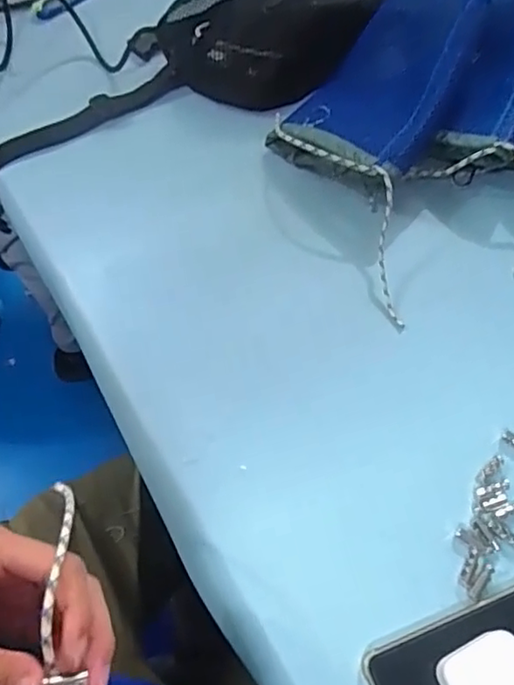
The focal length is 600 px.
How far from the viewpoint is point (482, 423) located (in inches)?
18.08

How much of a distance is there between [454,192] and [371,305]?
15.3 cm

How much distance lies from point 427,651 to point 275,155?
0.439m

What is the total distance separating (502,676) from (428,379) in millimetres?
213

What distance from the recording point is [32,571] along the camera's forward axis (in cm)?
30.2

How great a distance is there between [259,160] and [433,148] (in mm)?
161

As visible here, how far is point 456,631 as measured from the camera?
1.259 feet

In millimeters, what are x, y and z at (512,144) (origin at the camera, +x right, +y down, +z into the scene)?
(221, -170, 530)

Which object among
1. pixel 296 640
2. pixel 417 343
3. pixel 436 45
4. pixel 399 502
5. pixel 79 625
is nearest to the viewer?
pixel 79 625

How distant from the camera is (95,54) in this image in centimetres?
64.9

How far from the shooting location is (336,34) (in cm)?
61.2

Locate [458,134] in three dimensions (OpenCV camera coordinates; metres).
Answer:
(0.180, -0.185, 0.549)

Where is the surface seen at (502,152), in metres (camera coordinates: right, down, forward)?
(0.211, -0.163, 0.527)

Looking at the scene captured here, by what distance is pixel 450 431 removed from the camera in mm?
456

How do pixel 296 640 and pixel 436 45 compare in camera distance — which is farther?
pixel 436 45

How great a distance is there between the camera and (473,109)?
21.75 inches

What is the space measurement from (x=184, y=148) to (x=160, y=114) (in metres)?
0.042

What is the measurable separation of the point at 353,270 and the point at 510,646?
310 mm

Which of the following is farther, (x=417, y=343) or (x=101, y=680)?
(x=417, y=343)

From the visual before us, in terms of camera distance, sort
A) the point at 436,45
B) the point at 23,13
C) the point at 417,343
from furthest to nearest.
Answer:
the point at 23,13
the point at 436,45
the point at 417,343

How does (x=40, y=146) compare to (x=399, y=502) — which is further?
(x=40, y=146)

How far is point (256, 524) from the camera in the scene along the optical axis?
1.415 feet

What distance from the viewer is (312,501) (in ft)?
1.440
